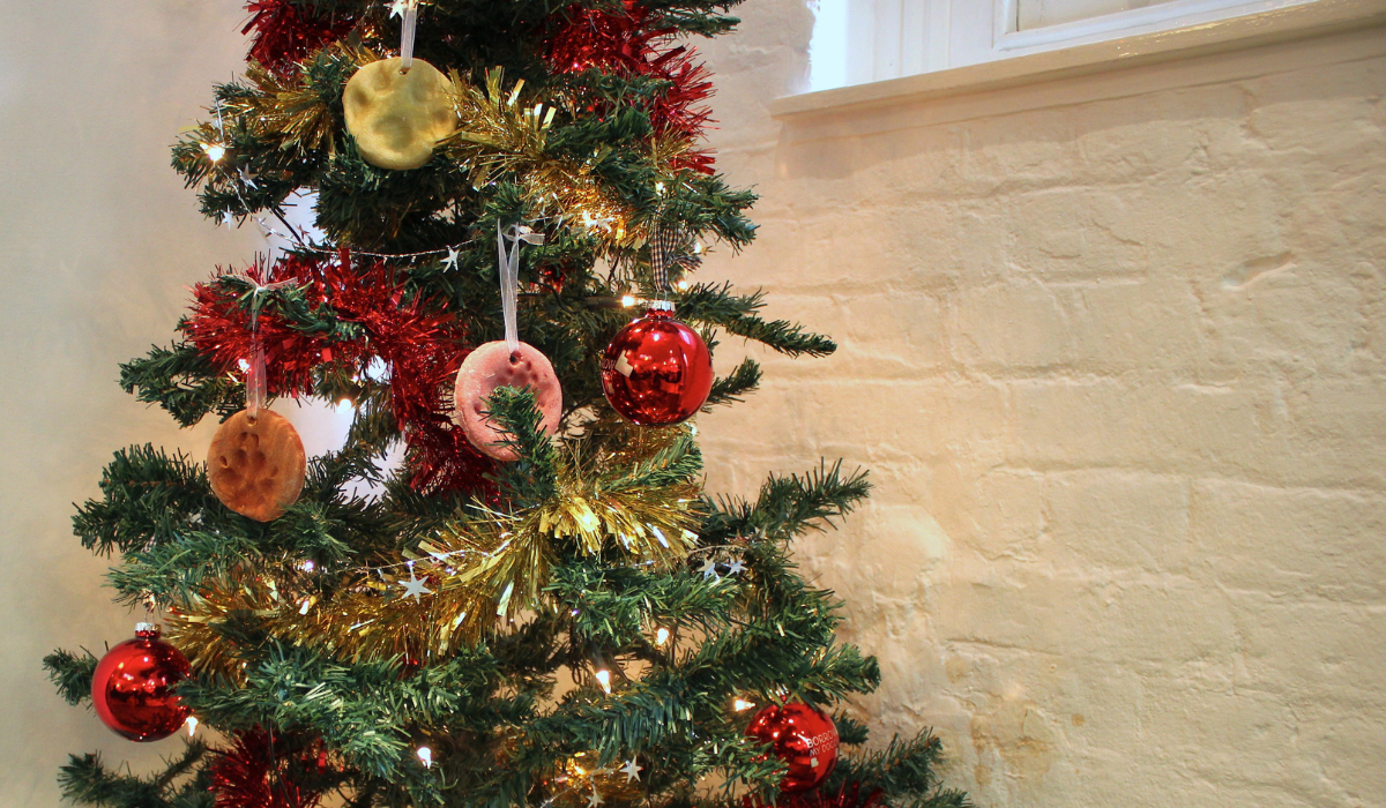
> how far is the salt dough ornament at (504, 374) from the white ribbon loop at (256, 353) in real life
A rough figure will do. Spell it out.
sixteen centimetres
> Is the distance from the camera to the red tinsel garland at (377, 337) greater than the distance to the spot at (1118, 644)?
nope
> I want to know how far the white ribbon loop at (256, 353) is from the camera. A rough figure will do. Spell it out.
sixty-nine centimetres
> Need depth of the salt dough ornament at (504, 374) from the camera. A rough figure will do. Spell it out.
sixty-six centimetres
